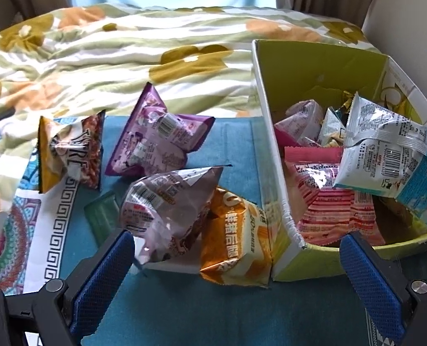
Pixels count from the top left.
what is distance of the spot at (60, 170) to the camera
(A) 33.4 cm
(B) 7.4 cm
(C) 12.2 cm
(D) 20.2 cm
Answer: (A) 33.4 cm
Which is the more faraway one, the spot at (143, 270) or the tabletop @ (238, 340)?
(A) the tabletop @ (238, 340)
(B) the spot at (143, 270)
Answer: (B) the spot at (143, 270)
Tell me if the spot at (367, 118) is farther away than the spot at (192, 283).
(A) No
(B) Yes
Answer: (A) No
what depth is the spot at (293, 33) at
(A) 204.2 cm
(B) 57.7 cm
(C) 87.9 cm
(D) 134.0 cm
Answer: (C) 87.9 cm
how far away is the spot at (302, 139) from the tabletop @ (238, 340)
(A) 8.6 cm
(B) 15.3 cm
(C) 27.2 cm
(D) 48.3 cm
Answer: (C) 27.2 cm
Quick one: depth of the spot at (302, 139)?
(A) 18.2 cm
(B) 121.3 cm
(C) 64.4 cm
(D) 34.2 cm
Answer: (D) 34.2 cm
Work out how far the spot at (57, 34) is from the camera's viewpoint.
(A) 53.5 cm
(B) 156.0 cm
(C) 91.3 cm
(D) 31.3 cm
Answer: (C) 91.3 cm
